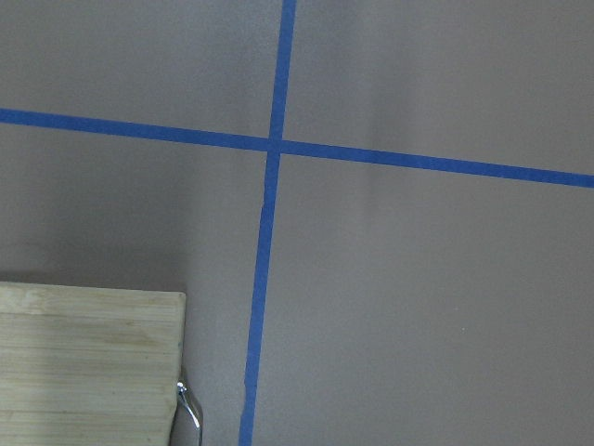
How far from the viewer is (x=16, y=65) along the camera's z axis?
0.307 metres

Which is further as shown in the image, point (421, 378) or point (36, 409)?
point (421, 378)

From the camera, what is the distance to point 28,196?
30.9 centimetres

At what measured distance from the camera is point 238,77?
324 millimetres

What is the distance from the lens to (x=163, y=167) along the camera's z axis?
31.9 centimetres

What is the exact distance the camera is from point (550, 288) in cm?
35.4

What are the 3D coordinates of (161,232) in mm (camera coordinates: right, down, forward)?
(-102, 8, 320)

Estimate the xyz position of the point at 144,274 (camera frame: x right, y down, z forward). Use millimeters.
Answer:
(-114, 39, 319)

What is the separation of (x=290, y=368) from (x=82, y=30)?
29.6 cm

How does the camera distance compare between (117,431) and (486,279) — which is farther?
(486,279)

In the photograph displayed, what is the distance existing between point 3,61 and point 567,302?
0.475 m

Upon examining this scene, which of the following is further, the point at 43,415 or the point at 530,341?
the point at 530,341

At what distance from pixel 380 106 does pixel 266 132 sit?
9.2 centimetres

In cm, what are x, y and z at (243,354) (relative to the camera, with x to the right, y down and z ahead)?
(-4.2, 10.1, 32.8)

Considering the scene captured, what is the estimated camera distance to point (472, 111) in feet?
1.130

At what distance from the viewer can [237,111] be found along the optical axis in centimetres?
32.5

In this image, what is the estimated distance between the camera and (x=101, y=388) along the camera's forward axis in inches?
11.80

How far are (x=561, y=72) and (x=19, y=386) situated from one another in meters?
0.476

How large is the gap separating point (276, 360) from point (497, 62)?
0.295 metres

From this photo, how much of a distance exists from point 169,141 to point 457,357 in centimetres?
28.2

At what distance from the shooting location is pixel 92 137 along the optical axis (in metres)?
0.314
